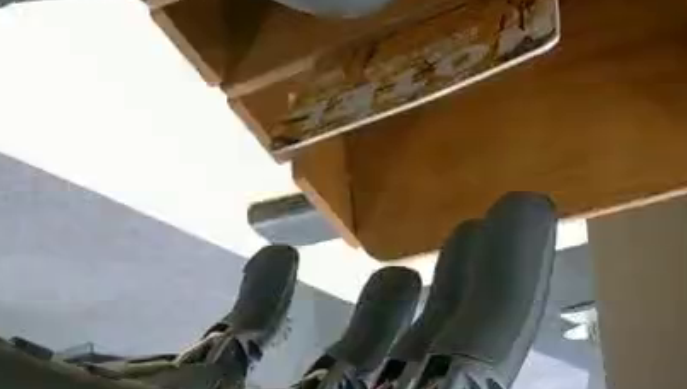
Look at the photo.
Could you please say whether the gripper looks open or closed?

It looks open.

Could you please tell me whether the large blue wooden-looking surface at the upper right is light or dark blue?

Neither; it's orange-brown.

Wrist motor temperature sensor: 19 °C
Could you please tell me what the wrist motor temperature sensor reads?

The wrist motor temperature sensor reads 19 °C.

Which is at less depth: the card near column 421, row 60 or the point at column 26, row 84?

That's the card near column 421, row 60.

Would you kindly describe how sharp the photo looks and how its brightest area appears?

The photo is rather soft and blurry, and its brightest area is washed out to white.

